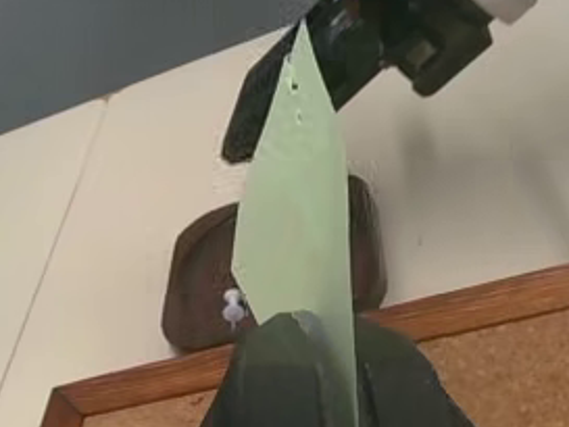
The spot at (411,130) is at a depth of 15 in.
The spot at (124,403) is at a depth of 11 in.
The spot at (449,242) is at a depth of 13 in.
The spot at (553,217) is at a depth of 12 in.
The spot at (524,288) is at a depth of 10 in.
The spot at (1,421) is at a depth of 14 in.
